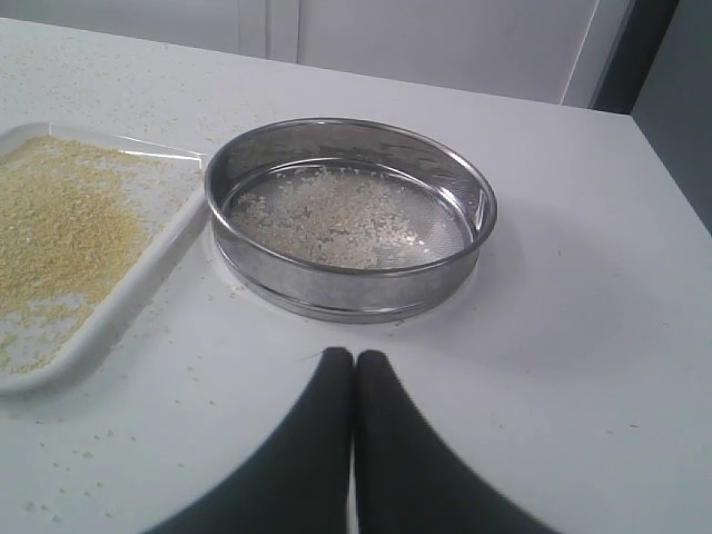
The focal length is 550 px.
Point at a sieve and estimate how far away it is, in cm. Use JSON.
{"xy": [349, 221], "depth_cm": 42.9}
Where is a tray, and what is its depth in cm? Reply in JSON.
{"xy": [161, 178], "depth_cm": 45.6}
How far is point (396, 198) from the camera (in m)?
0.46
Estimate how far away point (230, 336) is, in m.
0.32
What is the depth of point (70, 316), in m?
0.32
